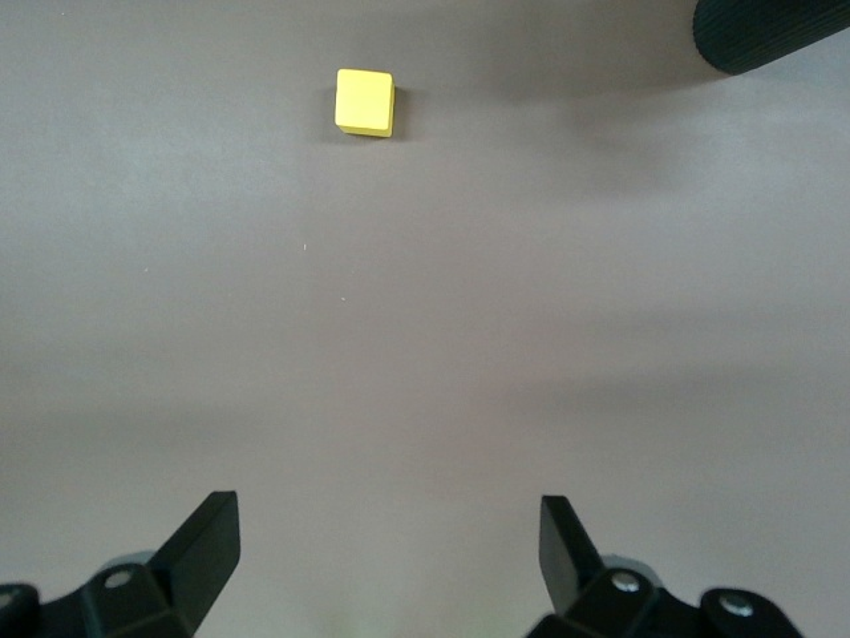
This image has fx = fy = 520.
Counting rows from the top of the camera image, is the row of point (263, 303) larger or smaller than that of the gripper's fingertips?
smaller
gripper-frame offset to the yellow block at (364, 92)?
4.5cm left; 23.3cm up; 33.6cm forward
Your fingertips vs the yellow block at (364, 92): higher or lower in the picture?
lower
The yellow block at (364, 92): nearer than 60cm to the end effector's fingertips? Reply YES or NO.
YES
